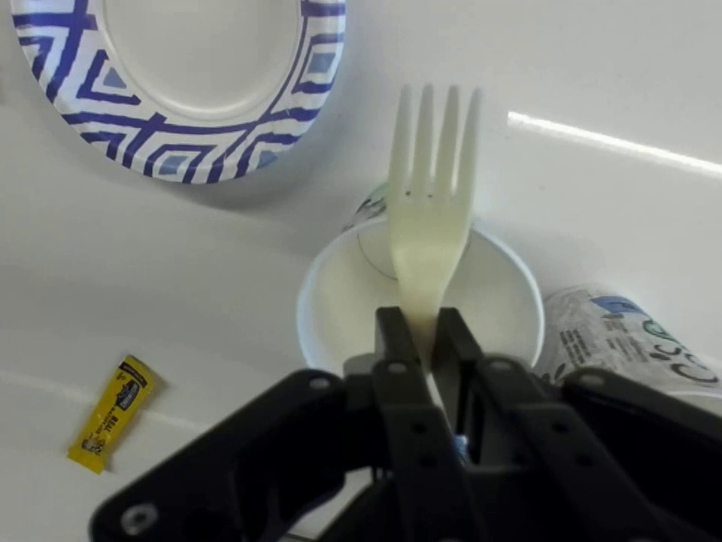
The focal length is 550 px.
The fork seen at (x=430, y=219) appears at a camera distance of 0.166m.
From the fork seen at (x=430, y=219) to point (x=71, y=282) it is 0.263m.
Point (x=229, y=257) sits 0.318m from the camera.
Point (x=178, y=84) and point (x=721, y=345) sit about 0.322m from each other.
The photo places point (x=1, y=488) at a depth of 0.418m.
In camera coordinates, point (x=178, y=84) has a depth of 0.276m.
